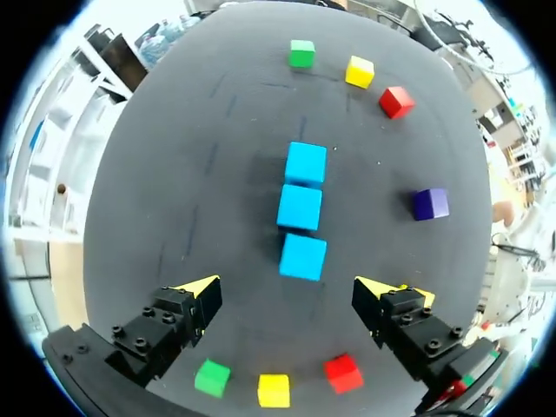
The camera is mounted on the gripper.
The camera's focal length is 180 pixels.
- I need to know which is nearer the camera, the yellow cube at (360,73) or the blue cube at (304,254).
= blue cube
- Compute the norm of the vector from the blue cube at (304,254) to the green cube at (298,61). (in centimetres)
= 23.1
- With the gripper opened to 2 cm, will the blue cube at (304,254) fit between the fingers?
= no
